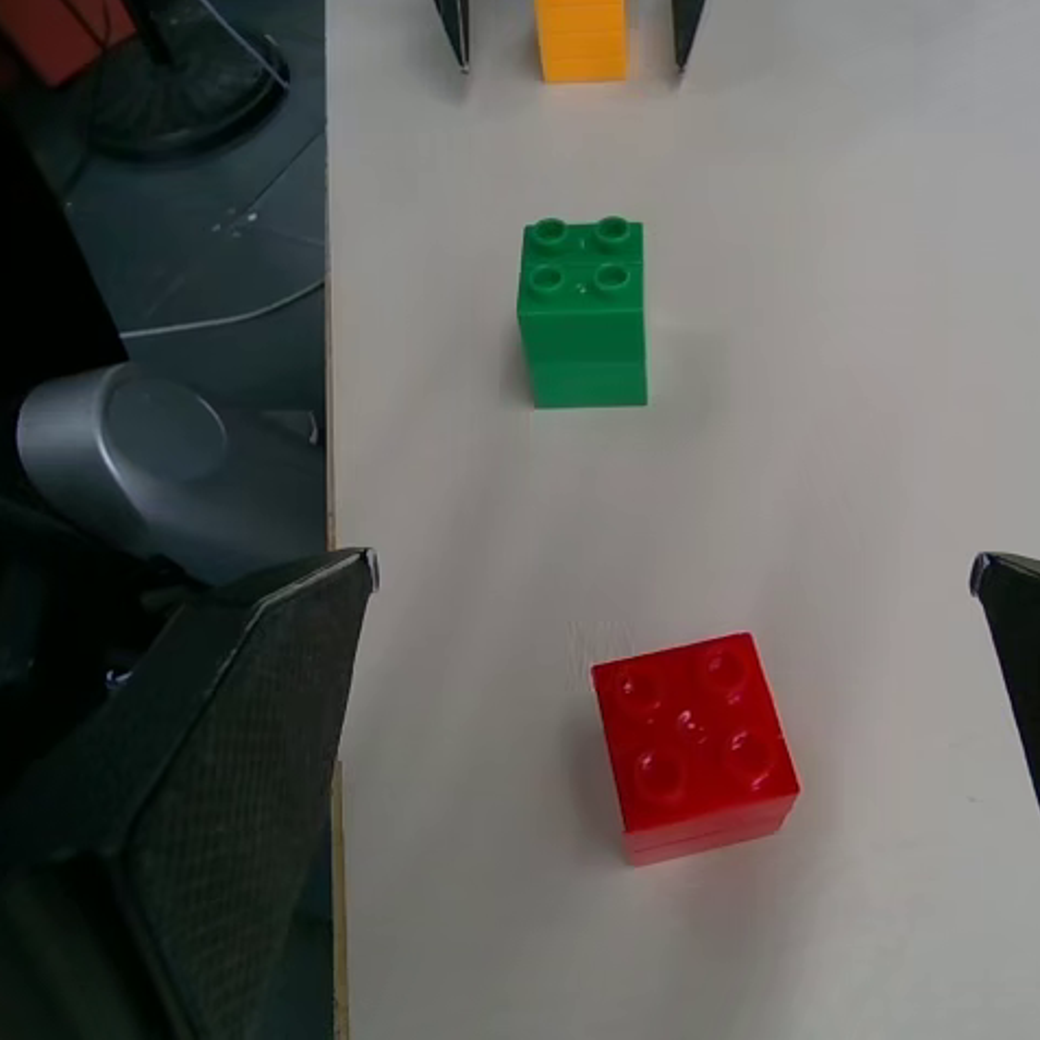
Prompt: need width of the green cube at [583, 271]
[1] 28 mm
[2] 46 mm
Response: 1

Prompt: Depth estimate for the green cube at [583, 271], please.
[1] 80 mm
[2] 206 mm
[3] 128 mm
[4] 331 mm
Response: 2

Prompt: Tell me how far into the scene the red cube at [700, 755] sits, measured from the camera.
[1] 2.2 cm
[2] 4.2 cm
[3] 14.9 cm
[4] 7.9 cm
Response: 3

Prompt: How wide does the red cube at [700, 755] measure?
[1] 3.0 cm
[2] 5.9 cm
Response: 1

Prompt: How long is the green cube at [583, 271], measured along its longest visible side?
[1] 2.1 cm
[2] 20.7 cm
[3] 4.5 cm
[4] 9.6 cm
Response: 3

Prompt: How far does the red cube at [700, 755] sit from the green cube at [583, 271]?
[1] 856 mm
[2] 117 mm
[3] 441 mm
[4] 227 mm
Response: 2

